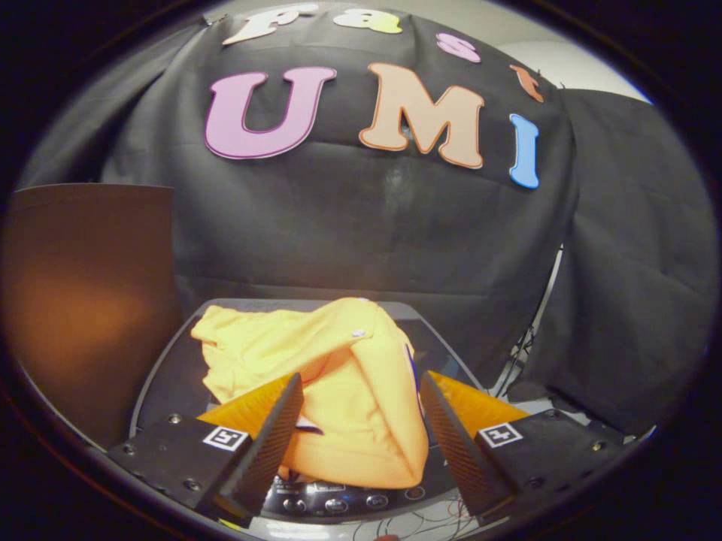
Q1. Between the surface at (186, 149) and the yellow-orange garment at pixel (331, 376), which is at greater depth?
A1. the surface at (186, 149)

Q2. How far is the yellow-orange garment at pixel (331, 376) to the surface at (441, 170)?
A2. approximately 56.3 cm

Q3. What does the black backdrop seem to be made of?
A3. Black fabric

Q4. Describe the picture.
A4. A gripper with two dark, ridged fingers reaches toward a crumpled yellow-orange cloth on a dark surface, with colourful letters on a black curtain behind.

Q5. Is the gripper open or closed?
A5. The gripper is open.

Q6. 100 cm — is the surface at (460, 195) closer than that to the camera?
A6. yes

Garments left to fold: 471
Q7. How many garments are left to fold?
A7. There are 471 garments left to fold.

